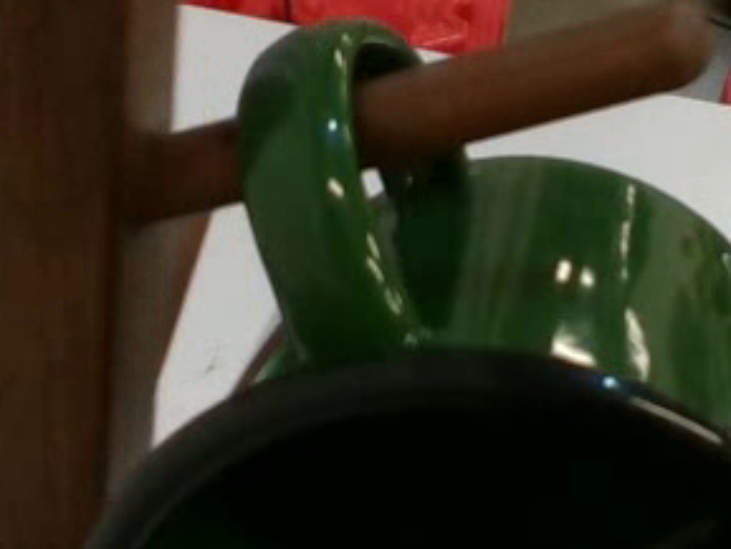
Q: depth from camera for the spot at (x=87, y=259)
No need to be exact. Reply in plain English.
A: I'd estimate 17 centimetres.
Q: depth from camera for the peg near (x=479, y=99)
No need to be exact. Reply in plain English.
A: I'd estimate 16 centimetres.
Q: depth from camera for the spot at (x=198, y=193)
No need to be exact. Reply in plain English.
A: I'd estimate 17 centimetres.
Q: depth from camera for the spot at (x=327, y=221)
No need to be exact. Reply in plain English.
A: I'd estimate 14 centimetres.
